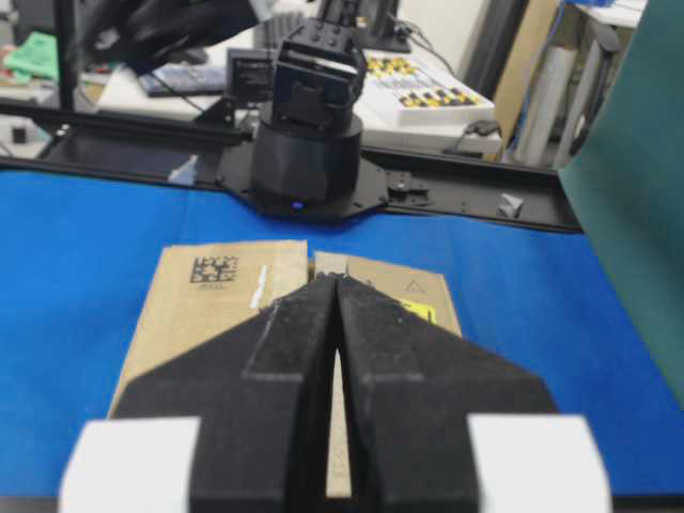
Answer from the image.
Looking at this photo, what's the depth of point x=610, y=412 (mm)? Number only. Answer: 568
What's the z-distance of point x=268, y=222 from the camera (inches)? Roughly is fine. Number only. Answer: 29
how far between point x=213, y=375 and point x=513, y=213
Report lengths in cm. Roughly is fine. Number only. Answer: 78
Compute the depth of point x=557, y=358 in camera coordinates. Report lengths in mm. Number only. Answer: 618
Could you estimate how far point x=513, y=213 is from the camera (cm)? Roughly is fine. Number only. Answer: 84
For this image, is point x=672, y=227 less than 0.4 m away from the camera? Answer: Nope
